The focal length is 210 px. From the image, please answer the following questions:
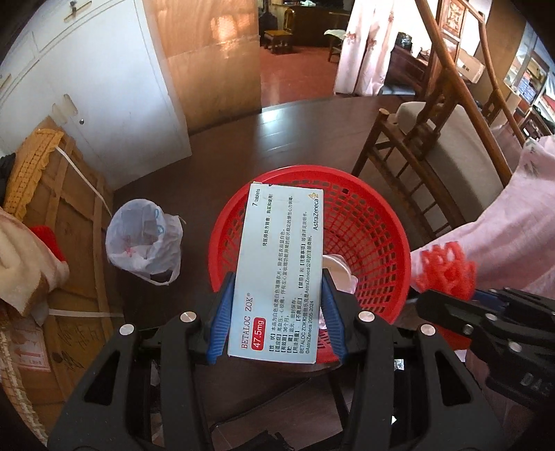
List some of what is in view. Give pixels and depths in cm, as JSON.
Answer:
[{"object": "wooden chair", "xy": [434, 167], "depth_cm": 43.6}, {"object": "red basket", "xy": [378, 243], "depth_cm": 23.8}, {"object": "dark table", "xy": [295, 139], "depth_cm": 111.9}, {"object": "crumpled plastic bag", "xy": [146, 239], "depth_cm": 66.5}]

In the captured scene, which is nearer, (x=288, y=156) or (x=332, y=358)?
(x=332, y=358)

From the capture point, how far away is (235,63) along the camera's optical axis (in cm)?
95.6

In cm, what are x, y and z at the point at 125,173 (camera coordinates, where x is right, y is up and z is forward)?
(-74.4, 23.5, 83.2)

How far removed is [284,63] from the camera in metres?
1.834

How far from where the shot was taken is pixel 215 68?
93.7 centimetres

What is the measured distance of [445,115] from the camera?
32.7cm

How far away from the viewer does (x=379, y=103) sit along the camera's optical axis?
4.495 feet

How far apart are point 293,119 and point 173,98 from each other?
73.6 cm

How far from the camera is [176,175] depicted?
0.925m

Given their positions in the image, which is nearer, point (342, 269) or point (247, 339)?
point (247, 339)

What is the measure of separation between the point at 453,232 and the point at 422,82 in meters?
1.552

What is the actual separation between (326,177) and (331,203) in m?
0.042

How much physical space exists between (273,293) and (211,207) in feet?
2.652

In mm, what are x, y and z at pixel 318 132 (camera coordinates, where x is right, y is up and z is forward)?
(239, 525, 1160)

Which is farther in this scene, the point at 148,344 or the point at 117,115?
the point at 117,115

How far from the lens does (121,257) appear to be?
20.28 inches

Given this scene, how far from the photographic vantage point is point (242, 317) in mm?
97
